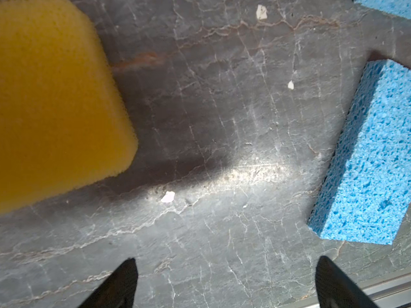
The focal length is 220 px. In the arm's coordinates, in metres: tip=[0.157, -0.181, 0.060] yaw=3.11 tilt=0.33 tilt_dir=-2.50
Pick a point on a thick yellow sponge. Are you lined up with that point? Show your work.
Thick yellow sponge: pixel (11, 104)
Going straight down, the gripper lands at: (202, 205)
Gap right in the picture: about -0.076 m
Gap up in the picture: about 0.067 m
Picture right, in the arm's axes = (cos(yaw), sin(yaw)) = (cos(3.11), sin(3.11)) = (-1.000, 0.032)
Picture up, in the arm's axes = (-sin(yaw), cos(yaw)) = (-0.032, -1.000)
Move = gap right * picture right + gap up * picture up = -0.076 * (-1.000, 0.032) + 0.067 * (-0.032, -1.000) = (0.074, -0.069) m
Target = tip + move = (0.157, -0.181) + (0.074, -0.069) = (0.231, -0.250) m
Length of the move = sqrt(0.074^2 + (-0.069)^2) = 0.101 m
Lined up (within 0.02 m)? 0.101 >= 0.02, so no
